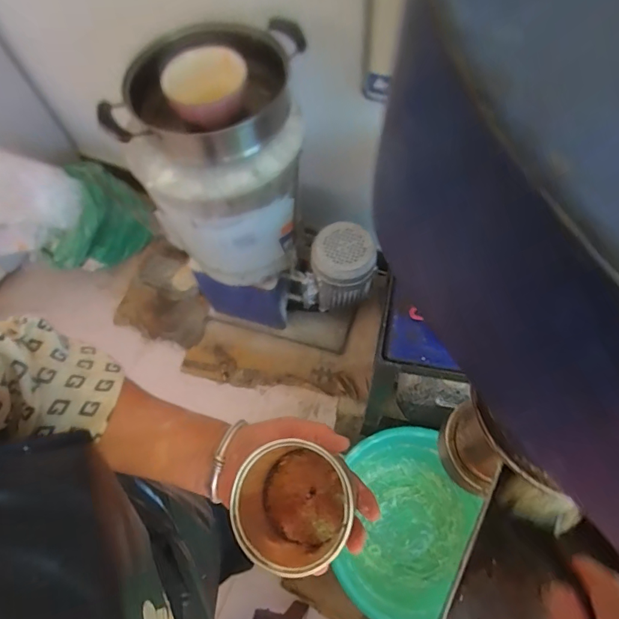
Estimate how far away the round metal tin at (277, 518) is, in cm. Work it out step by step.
Edge pixels: (292, 438), (292, 578)
True size ≈ 10.5 cm
Size in pixels = 578 - 438 = 140 px
Focal length ≈ 440 px
Distance = focal length × true size / size in pixels = 440 × 10.5 / 140 = 33.0 cm
